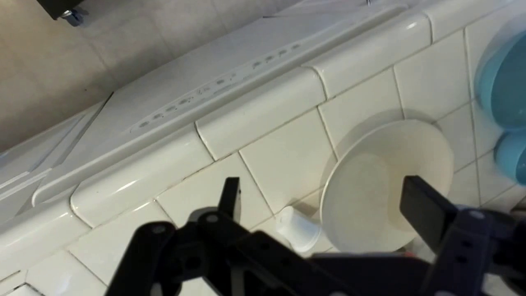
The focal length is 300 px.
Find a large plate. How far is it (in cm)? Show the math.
Pixel: (357, 201)
Edges: (338, 249), (433, 125)
Size in the image = sqrt((433 - 338)**2 + (249 - 125)**2) = 156 px
Physical size ~ 21.4 cm
Depth = focal length * physical size / size in the image = 300 * 21.4 / 156 = 41.2 cm
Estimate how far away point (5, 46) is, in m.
1.004
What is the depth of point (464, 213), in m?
0.117
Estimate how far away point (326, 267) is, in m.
0.089
